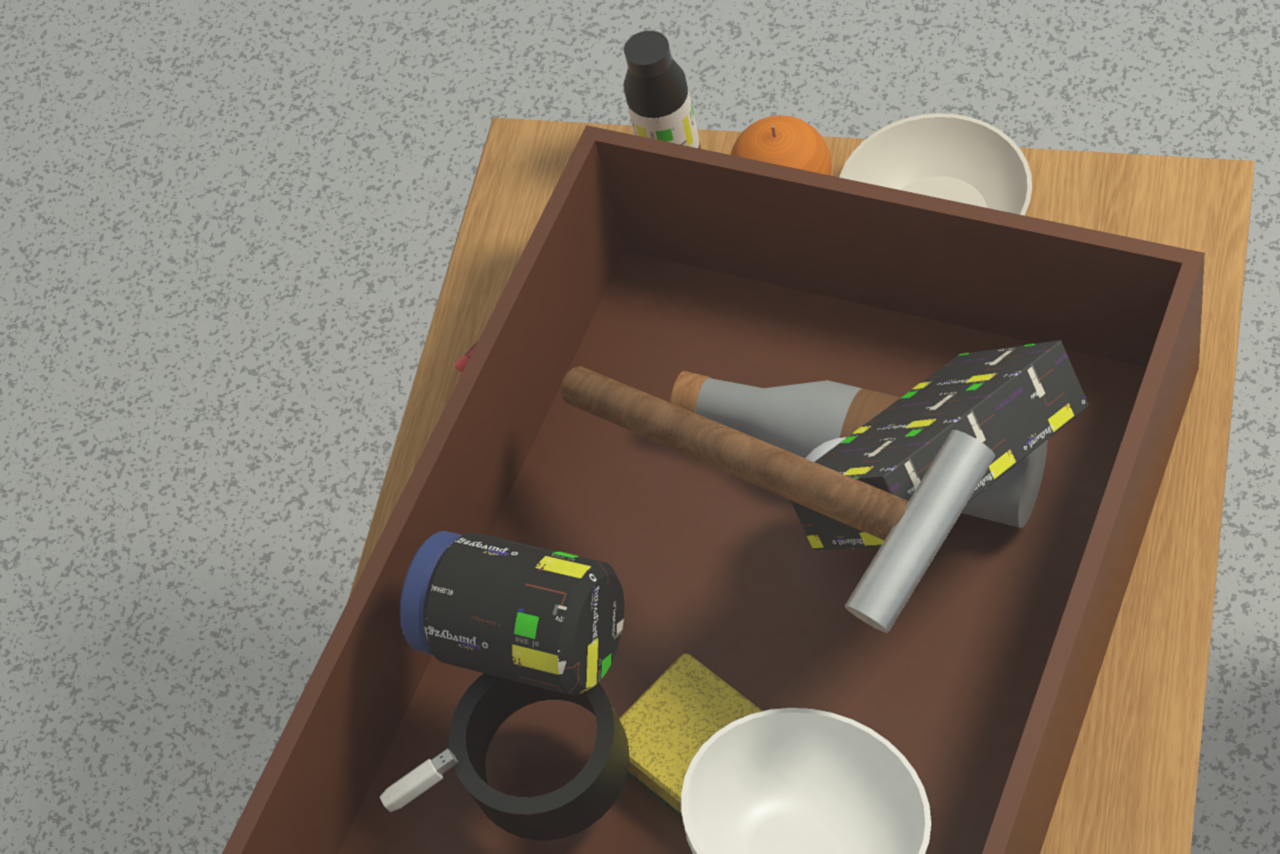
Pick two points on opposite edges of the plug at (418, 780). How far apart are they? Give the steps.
Real size ≈ 4.8 cm
Opposite edges: (384, 805), (453, 756)
Size in the image = √((453 − 384)² + (805 − 756)²) = 85 px
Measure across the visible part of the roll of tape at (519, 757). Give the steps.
Real size ≈ 10.0 cm
Opposite edges: (452, 752), (628, 766)
Size in the image = √((628 − 452)² + (766 − 752)²) = 177 px
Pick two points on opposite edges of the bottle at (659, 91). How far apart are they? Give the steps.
Real size ≈ 4.1 cm
Opposite edges: (626, 99), (687, 86)
Size in the image = √((687 − 626)² + (99 − 86)²) = 62 px
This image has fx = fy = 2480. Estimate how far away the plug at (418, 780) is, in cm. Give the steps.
Distance = focal length × real size / size in the image = 2480 × 4.8 / 85 = 140.0 cm
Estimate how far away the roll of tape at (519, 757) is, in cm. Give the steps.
Distance = focal length × real size / size in the image = 2480 × 10.0 / 177 = 140.1 cm
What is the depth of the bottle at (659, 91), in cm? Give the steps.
Distance = focal length × real size / size in the image = 2480 × 4.1 / 62 = 164.0 cm
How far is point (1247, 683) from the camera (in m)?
2.177
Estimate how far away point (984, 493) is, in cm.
147.7
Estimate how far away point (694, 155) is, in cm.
156.1
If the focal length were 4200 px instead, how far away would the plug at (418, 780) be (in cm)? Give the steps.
Distance = focal length × real size / size in the image = 4200 × 4.8 / 85 = 237.2 cm
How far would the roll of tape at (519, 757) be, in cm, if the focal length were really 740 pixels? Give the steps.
Distance = focal length × real size / size in the image = 740 × 10.0 / 177 = 41.8 cm
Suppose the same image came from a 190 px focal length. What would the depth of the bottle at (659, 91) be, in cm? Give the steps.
Distance = focal length × real size / size in the image = 190 × 4.1 / 62 = 12.6 cm
